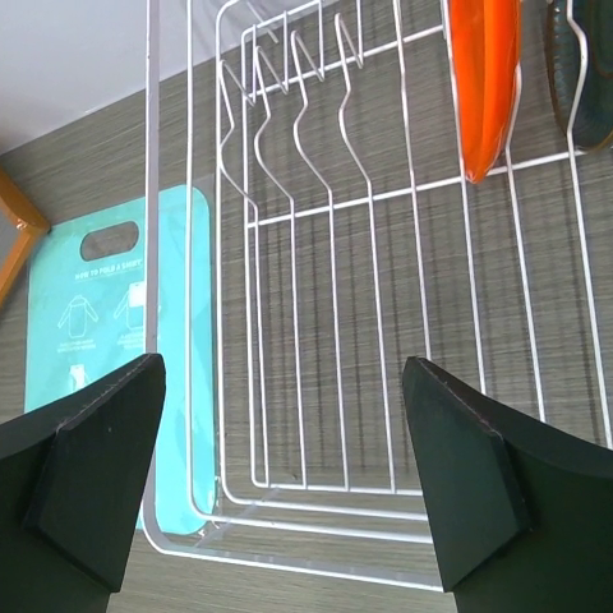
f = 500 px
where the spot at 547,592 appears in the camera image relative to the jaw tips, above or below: below
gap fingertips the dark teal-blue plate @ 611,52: 8.6 inches
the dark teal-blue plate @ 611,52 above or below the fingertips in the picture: above
